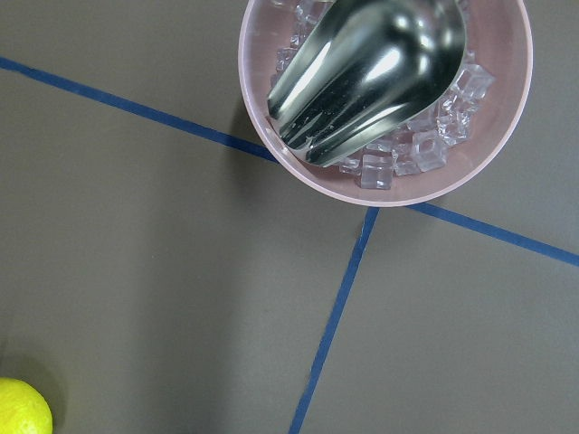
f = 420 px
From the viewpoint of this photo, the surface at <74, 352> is 39.8 centimeters away.
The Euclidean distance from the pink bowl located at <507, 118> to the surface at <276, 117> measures 16.7 centimeters.
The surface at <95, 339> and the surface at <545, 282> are 42.9 centimeters apart.
